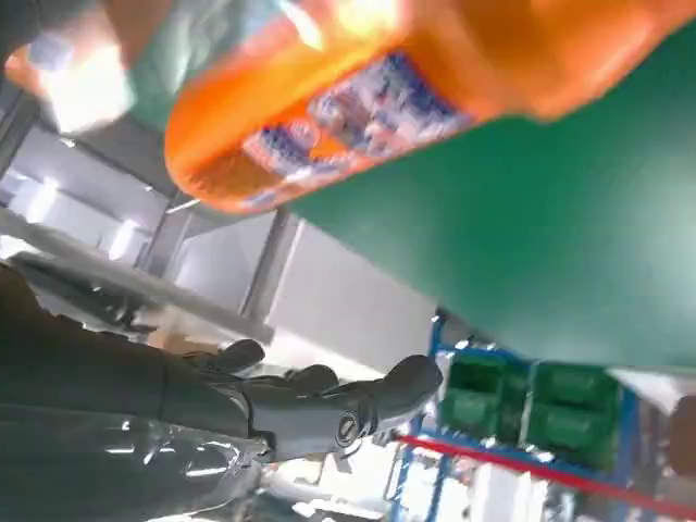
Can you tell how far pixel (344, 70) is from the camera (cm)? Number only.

17.1

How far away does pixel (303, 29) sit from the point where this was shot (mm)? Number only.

178

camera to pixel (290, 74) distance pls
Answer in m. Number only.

0.188

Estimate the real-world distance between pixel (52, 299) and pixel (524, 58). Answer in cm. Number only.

118.2

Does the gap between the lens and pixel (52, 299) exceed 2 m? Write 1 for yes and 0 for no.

0

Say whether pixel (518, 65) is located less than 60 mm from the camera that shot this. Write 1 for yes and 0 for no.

0

